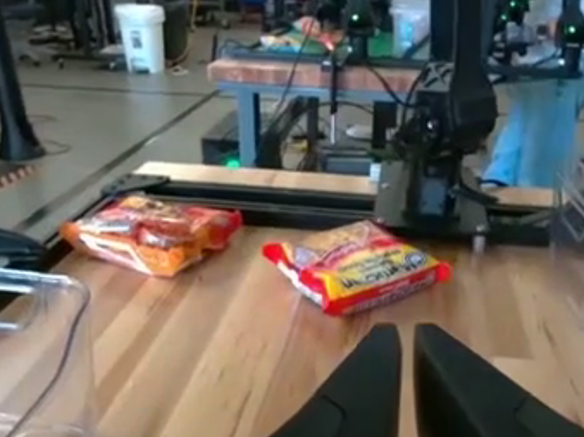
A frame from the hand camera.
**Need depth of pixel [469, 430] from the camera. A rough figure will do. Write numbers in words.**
seven centimetres

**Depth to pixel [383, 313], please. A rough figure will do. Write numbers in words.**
forty-eight centimetres

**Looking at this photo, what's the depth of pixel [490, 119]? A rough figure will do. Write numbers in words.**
fifty-four centimetres

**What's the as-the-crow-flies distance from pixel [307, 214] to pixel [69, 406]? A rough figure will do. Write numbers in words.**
thirty-three centimetres

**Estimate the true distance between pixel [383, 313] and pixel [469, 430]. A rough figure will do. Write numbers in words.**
forty-two centimetres

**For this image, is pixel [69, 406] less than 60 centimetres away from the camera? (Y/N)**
Y

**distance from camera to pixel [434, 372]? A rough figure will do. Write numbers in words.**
eight centimetres

